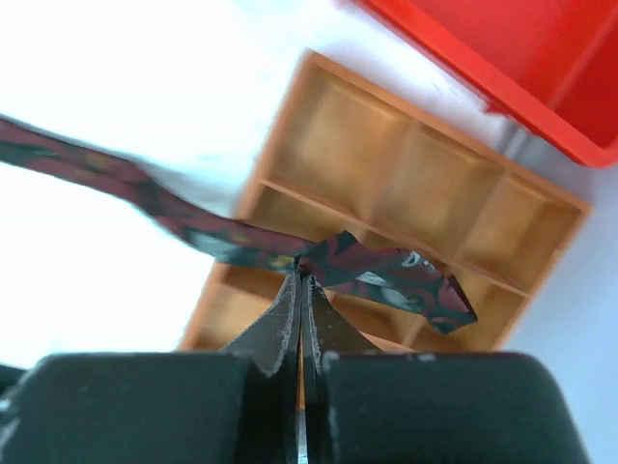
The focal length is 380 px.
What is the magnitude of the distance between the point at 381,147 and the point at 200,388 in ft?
0.978

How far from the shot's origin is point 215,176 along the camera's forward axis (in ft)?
0.992

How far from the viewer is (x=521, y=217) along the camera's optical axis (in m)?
0.345

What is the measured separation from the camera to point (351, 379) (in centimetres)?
3.3

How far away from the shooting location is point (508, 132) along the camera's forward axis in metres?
0.330

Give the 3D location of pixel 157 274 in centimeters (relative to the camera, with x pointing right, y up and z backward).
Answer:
(-12.7, -3.5, -32.1)

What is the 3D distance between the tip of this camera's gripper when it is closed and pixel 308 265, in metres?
0.008

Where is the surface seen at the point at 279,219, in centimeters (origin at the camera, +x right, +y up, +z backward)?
(-2.3, 1.1, -31.8)

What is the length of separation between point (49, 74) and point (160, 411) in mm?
315

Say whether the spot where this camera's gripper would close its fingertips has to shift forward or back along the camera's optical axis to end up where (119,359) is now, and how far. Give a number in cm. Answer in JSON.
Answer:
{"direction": "back", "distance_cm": 11.5}

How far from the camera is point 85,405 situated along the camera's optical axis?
0.031 metres

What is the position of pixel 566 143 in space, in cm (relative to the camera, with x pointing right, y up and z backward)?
(17.6, 6.0, -25.3)

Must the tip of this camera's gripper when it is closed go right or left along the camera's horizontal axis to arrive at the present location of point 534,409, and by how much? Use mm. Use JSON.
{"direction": "right", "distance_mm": 20}

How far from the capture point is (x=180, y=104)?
11.11 inches

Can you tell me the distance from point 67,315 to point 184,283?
0.103 m

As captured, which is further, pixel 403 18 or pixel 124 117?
pixel 124 117

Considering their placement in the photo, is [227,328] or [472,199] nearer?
[472,199]

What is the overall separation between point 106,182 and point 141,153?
0.034m

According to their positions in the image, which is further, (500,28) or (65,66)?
(500,28)

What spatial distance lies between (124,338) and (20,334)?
8.4 cm

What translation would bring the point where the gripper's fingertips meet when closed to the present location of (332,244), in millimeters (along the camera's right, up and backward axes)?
(13, 16, -9)

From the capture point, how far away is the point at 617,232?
0.286 m

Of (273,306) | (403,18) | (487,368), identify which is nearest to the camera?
(487,368)

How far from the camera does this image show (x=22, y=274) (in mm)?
304

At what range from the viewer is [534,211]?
0.344 metres

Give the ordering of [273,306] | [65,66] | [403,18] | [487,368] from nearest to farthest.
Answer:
[487,368]
[273,306]
[403,18]
[65,66]

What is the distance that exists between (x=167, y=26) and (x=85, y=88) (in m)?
0.074
